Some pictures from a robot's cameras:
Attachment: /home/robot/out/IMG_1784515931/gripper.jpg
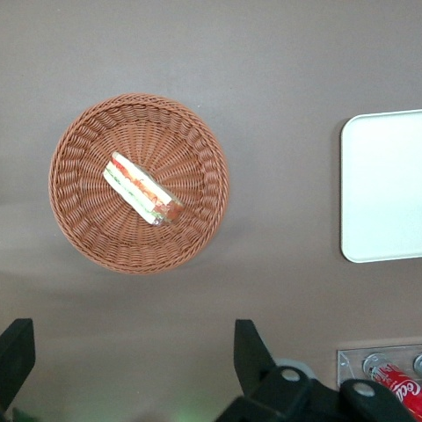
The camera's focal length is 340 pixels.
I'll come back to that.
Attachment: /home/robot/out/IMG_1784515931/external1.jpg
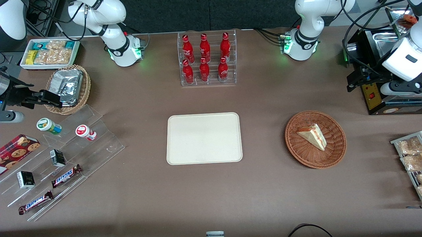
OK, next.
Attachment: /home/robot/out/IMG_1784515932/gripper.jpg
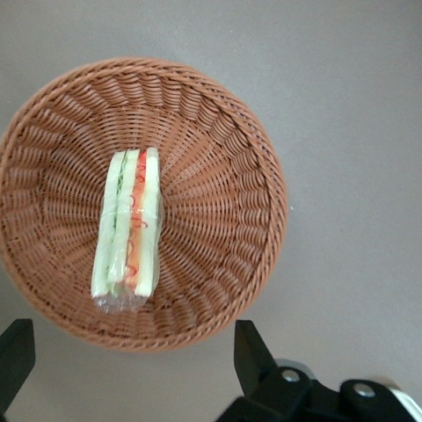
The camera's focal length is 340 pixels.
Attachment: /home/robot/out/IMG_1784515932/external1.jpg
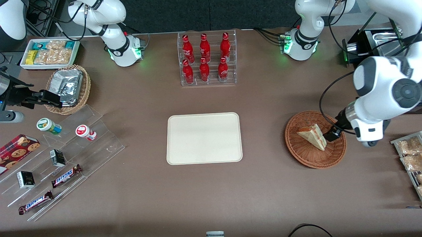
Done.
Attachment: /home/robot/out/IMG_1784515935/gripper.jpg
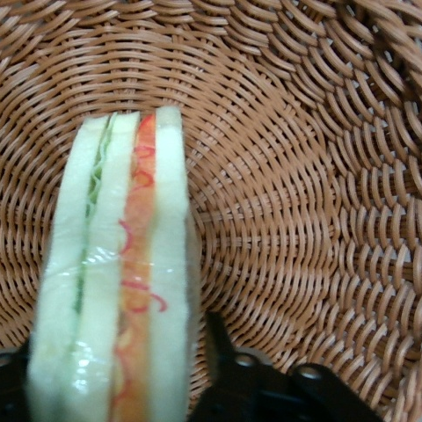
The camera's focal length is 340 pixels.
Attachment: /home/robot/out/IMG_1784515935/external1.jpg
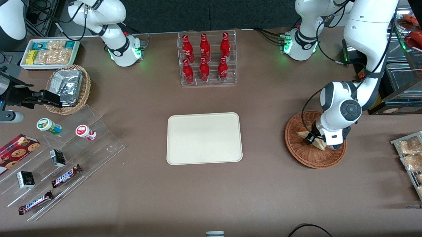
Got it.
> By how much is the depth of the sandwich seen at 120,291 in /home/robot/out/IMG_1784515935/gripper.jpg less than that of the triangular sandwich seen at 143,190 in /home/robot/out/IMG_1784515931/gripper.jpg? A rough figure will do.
410mm
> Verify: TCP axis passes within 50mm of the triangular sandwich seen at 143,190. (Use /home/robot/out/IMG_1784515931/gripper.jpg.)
Yes
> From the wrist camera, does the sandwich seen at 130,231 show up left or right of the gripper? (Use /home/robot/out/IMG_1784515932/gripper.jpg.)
Left
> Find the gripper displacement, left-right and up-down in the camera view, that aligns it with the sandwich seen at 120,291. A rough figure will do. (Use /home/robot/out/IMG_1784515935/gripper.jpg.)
Left 0mm; up 40mm
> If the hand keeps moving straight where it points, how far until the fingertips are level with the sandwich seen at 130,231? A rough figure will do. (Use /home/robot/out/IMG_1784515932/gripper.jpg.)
133mm
